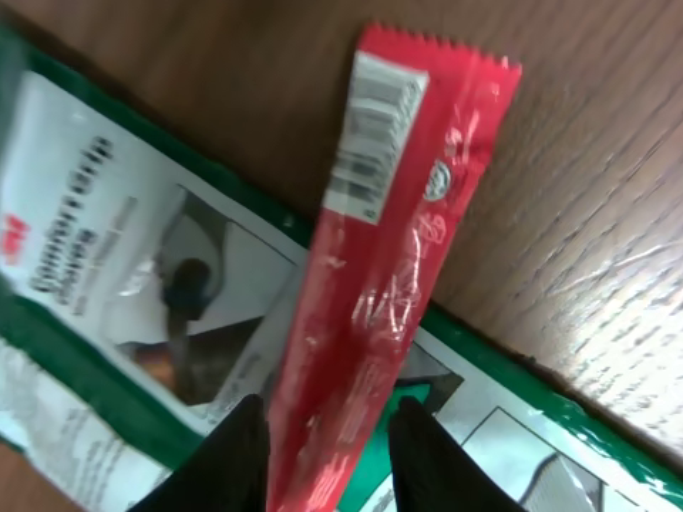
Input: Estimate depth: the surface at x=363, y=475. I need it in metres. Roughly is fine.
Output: 0.11
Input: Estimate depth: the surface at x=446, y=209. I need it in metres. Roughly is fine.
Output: 0.10
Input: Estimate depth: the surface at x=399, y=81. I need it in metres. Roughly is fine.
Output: 0.09
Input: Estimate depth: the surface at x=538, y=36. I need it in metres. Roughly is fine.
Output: 0.09
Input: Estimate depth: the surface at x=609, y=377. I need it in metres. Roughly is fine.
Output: 0.10
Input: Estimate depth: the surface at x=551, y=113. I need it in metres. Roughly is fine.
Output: 0.09
